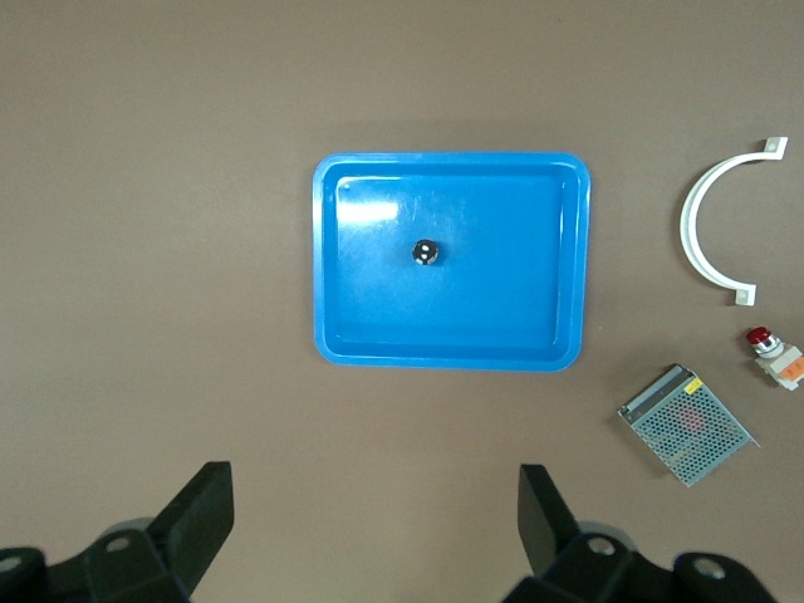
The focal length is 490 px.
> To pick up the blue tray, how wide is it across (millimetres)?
334 mm.
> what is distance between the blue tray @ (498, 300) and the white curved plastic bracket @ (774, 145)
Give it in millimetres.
364 mm.
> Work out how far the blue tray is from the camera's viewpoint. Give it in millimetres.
631 mm.
